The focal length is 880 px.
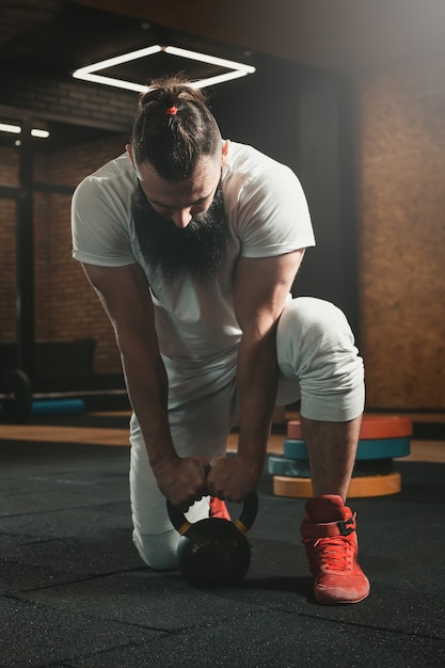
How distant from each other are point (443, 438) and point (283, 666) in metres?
4.17

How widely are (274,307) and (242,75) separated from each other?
6096 mm

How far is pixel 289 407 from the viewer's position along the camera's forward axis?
27.5ft

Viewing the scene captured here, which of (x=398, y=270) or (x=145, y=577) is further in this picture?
(x=398, y=270)

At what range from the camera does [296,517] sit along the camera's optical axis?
2.70 metres

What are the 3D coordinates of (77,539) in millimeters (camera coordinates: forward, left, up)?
(2359, 391, -553)

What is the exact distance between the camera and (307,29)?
664 centimetres

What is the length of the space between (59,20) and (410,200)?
3.18m

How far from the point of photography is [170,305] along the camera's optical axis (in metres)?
1.89

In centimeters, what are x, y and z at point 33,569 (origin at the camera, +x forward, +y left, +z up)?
(201, 43, -54)

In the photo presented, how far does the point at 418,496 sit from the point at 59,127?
831 centimetres

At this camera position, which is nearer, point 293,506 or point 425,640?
point 425,640

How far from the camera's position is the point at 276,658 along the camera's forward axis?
132cm

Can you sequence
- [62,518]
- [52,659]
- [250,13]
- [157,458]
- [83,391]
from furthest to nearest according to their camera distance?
[83,391]
[250,13]
[62,518]
[157,458]
[52,659]

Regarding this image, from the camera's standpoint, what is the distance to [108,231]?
5.77 ft

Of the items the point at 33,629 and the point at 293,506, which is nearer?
the point at 33,629

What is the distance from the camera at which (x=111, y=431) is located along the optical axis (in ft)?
19.8

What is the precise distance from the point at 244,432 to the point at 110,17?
5.19 meters

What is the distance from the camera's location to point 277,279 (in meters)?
1.73

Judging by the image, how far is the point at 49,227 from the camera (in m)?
12.0

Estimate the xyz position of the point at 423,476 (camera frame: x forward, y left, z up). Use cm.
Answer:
(352, -81, -57)

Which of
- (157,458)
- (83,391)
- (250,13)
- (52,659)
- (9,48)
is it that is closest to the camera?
(52,659)

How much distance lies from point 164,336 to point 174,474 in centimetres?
38
